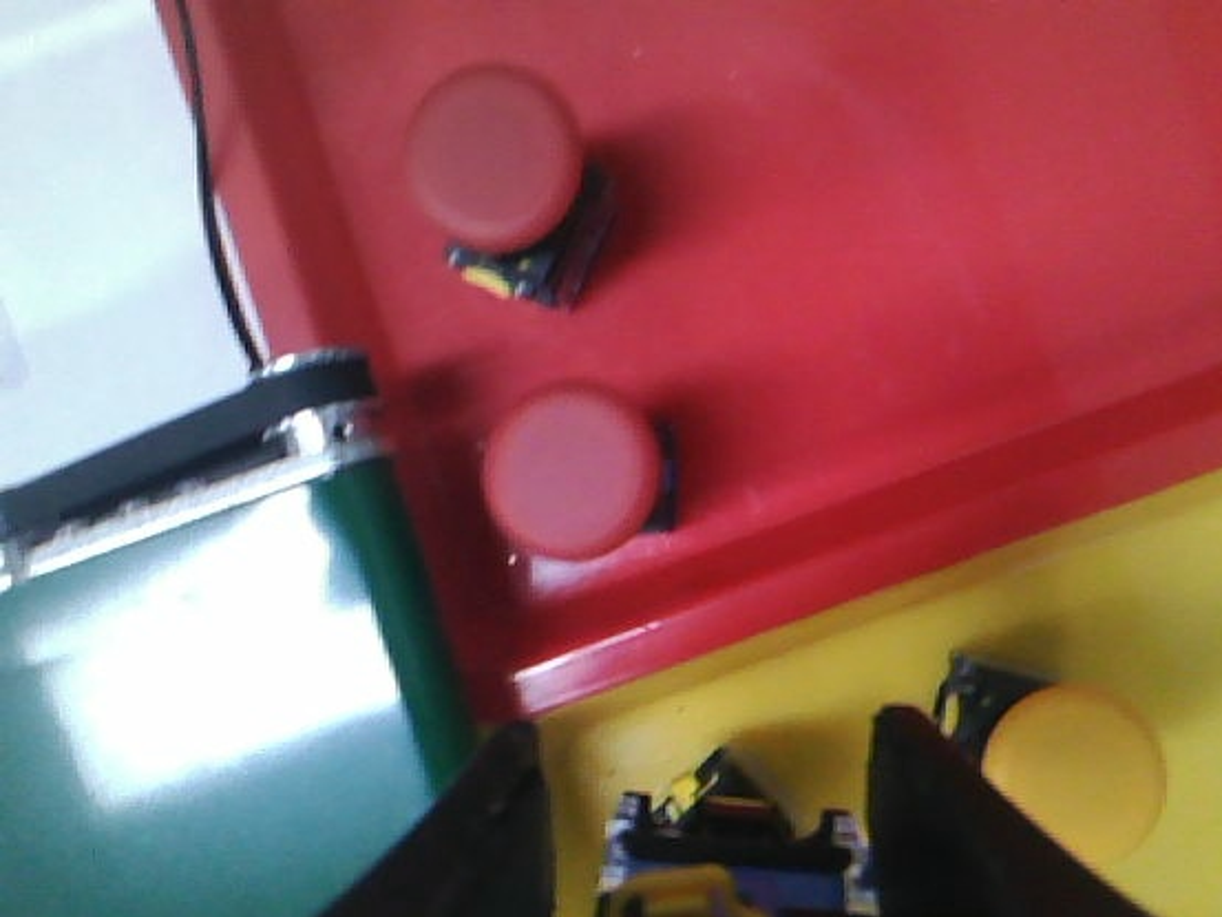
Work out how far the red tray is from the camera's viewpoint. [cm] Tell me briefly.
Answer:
Maybe 31.2cm.
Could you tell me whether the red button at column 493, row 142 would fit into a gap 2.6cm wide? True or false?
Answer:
False
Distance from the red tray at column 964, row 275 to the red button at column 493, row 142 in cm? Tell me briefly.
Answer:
Around 14.3cm, point to point.
